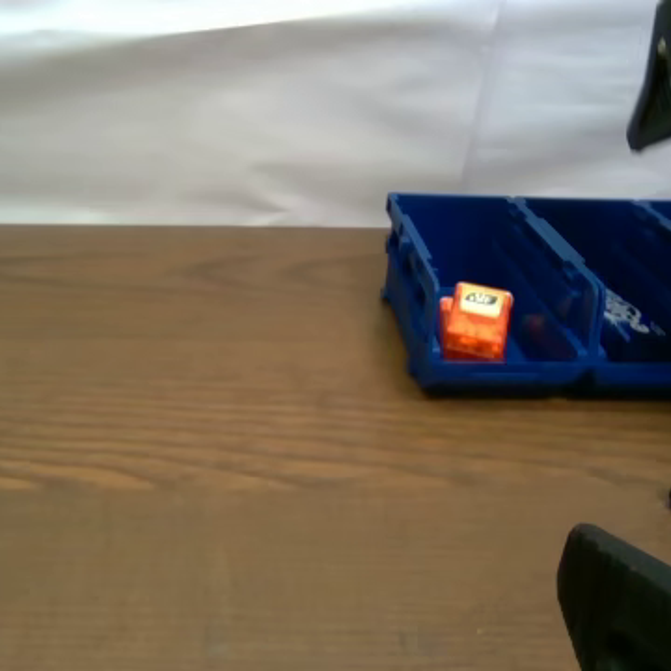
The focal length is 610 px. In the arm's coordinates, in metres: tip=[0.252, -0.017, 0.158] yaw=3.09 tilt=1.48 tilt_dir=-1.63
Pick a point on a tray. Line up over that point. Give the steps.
Tray: pixel (655, 308)
Going straight down, the gripper lands: below the picture
Gap right in the picture ≈ 0.272 m
Gap up in the picture ≈ 0.334 m
Picture right, in the arm's axes = (cos(yaw), sin(yaw)) = (cos(3.09), sin(3.09)) = (-0.999, 0.052)
Picture up, in the arm's axes = (-sin(yaw), cos(yaw)) = (-0.052, -0.999)
Move = gap right · picture right + gap up · picture up = 0.272 · (-0.999, 0.052) + 0.334 · (-0.052, -0.999) = (-0.289, -0.320) m
Target = tip + move = (0.252, -0.017) + (-0.289, -0.320) = (-0.037, -0.337) m
Length of the move = √((-0.289)² + (-0.320)²) = 0.431 m
Already lined up (within 0.02 m)? 0.431 ≥ 0.02, so no
